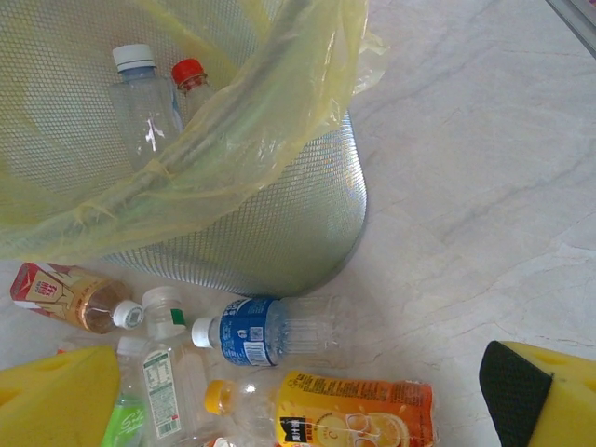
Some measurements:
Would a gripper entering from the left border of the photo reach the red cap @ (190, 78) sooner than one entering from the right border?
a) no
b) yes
b

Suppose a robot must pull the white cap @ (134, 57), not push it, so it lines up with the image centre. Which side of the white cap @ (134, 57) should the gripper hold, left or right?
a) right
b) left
a

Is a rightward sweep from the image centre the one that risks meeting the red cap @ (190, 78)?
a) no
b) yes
a

